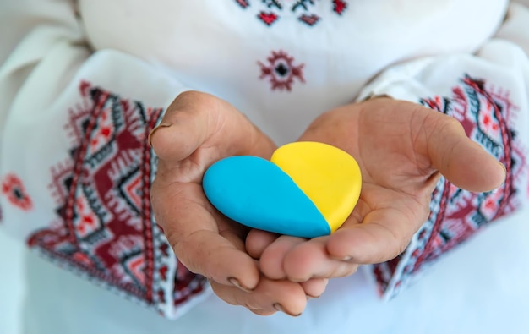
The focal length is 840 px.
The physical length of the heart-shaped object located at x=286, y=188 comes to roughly 3.0 inches.
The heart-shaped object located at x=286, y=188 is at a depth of 15.9 inches.
